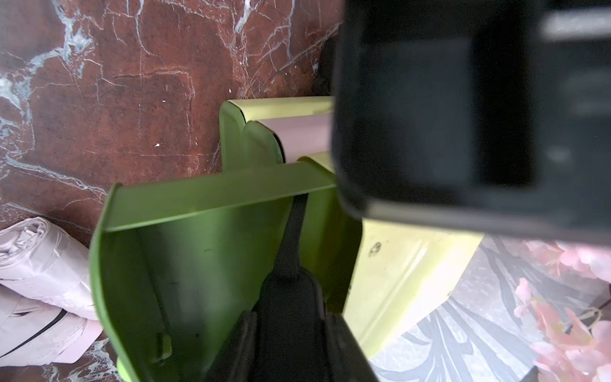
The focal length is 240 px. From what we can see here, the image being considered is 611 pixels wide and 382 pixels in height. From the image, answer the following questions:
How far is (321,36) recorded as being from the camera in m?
0.307

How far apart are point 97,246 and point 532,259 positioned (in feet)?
2.027

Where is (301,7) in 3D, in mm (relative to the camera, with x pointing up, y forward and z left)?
(199, 274, 6)

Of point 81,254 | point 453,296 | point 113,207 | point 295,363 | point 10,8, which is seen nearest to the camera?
point 295,363

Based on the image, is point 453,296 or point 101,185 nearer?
point 101,185

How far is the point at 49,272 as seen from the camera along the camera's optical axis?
0.192 metres

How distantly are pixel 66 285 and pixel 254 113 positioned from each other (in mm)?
229

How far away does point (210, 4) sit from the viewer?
0.221 m

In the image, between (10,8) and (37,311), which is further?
(37,311)

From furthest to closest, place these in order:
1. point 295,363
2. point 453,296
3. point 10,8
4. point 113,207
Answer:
point 453,296, point 10,8, point 113,207, point 295,363

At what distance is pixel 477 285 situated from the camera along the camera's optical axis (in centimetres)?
51.3

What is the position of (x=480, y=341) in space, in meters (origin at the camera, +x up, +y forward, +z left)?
(-0.277, 0.505, -0.344)

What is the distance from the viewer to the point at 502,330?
1.579 feet

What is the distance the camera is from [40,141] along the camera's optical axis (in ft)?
0.623

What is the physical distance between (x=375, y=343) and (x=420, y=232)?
115 millimetres

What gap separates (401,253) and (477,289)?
481 millimetres

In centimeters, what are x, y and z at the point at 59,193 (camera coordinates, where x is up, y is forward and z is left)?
(-0.2, 21.3, 23.8)

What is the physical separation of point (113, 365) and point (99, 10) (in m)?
0.429

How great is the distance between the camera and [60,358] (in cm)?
25.5

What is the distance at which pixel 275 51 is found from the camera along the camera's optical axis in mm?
279

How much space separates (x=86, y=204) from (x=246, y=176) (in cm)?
22.4

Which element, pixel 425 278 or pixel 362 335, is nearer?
pixel 362 335

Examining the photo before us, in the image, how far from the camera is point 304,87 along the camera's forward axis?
0.324 m
